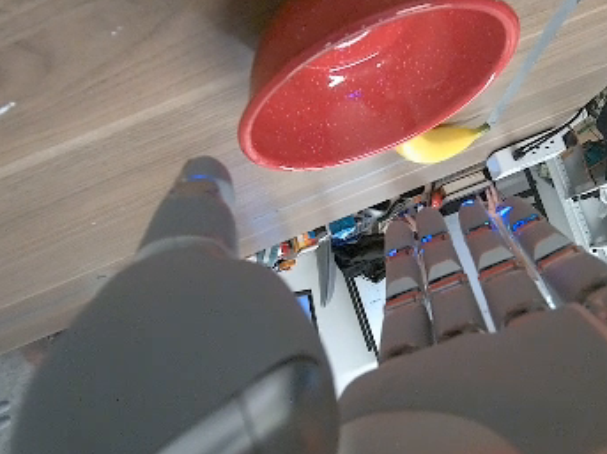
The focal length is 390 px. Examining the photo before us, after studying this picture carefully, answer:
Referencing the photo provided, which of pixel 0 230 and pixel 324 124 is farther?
pixel 0 230

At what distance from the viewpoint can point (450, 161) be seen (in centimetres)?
68.8

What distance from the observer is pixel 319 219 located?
2.646ft

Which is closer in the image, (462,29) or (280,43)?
(280,43)

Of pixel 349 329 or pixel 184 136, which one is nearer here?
pixel 184 136

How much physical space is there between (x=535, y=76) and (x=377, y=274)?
1.679 metres

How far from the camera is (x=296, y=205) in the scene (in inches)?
24.54

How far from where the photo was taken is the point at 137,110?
0.269m

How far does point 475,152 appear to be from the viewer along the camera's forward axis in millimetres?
686

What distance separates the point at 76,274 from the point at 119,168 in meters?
0.304

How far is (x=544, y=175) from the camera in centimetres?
222.4

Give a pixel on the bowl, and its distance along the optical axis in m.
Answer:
(374, 59), 0.272 m

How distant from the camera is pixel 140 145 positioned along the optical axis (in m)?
0.310

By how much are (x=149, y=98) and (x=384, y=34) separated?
150 millimetres

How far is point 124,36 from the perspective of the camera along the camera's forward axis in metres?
0.208

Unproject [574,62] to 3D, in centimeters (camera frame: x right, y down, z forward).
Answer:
(31.7, -17.8, 41.1)

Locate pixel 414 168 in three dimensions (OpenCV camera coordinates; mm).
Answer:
(194, -92, 651)

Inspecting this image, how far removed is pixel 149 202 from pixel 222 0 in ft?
0.834

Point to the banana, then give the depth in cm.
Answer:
(446, 143), 44.9 cm
